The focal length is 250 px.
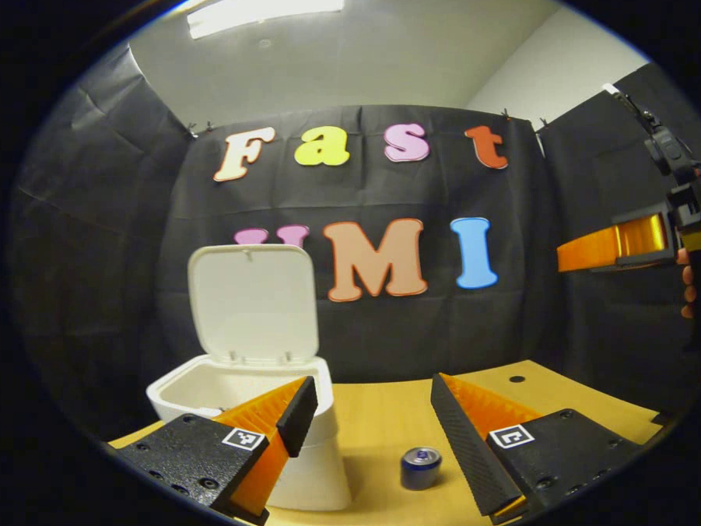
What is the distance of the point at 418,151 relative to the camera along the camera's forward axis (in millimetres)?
855

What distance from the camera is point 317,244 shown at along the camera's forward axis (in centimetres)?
83.8

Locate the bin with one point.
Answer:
(310, 477)

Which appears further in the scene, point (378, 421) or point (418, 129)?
point (418, 129)

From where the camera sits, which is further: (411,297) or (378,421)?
(411,297)

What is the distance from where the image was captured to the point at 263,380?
1.032 feet

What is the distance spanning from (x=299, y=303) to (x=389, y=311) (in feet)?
1.684

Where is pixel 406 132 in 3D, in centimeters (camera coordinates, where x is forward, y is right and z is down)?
(87.6, 22.1, -61.9)

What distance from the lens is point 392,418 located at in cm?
48.3

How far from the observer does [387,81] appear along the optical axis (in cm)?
151.9

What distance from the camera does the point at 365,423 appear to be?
469 mm

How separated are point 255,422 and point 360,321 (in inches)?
28.68

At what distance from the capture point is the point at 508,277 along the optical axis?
73.7 cm

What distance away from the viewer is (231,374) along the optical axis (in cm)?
30.7

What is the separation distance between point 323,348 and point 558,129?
140.0 cm

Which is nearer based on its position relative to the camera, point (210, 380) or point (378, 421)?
point (210, 380)

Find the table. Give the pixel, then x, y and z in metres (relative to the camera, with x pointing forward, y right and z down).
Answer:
[381, 420], at (0.478, 0.064, 0.432)

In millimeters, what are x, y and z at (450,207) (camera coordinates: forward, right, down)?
(808, 354, -227)

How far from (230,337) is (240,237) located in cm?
65.0
